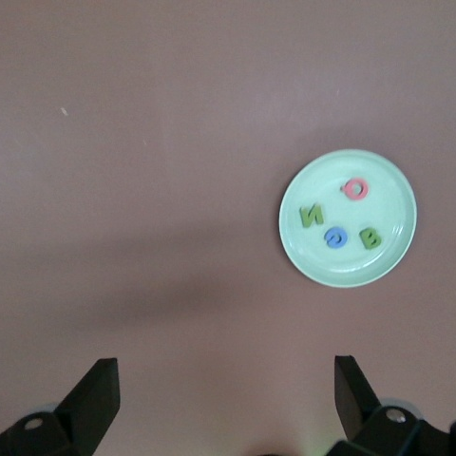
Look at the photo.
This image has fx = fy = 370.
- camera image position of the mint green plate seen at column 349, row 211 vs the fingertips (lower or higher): higher
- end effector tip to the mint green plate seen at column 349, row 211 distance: 16 inches
